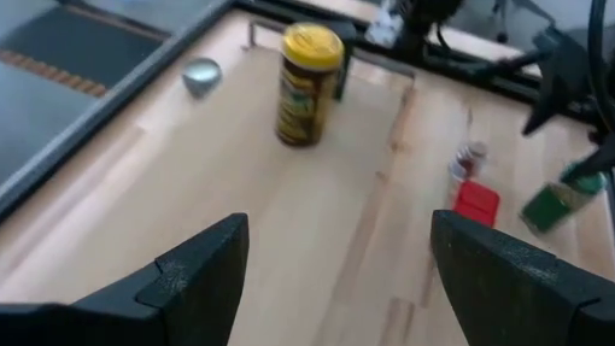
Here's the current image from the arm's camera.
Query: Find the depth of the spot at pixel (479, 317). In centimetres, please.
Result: 8.4 centimetres
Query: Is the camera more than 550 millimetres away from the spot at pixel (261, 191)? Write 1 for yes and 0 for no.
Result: 0
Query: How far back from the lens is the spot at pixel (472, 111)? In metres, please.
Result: 0.685 metres
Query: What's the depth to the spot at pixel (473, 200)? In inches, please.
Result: 17.9 inches
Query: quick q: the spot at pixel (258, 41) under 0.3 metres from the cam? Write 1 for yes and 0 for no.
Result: 0
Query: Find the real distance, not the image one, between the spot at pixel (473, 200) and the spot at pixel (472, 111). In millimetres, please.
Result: 286 millimetres
